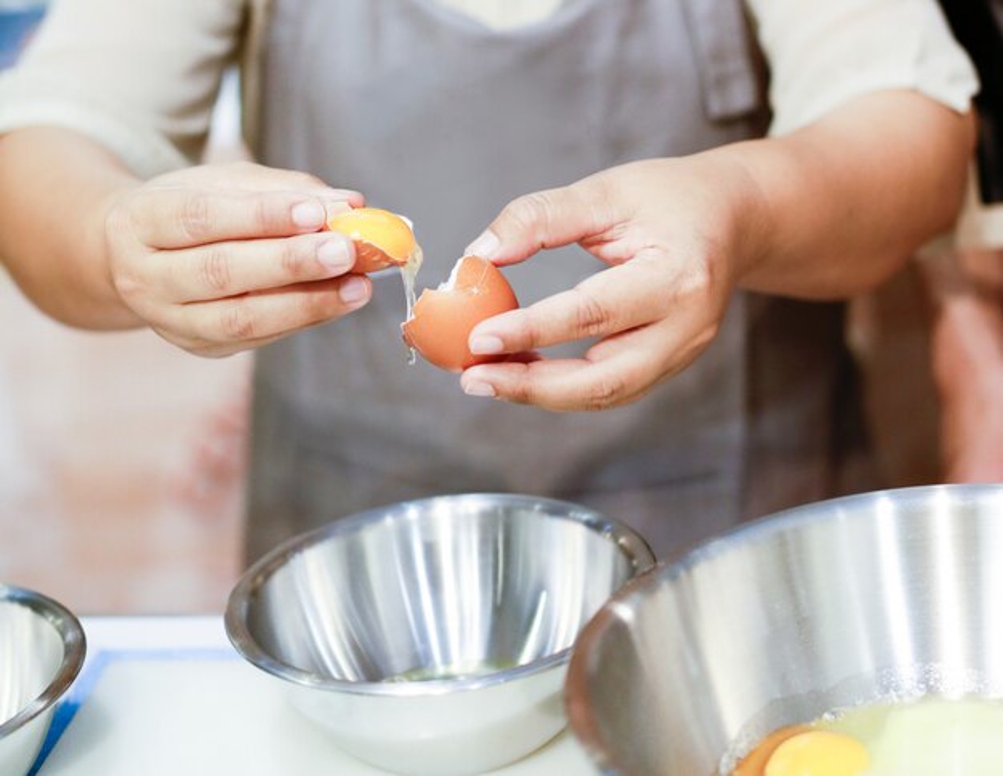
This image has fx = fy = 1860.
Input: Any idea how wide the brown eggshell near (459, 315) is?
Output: 4.4 centimeters
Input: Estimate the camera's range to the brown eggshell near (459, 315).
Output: 69.5 centimeters
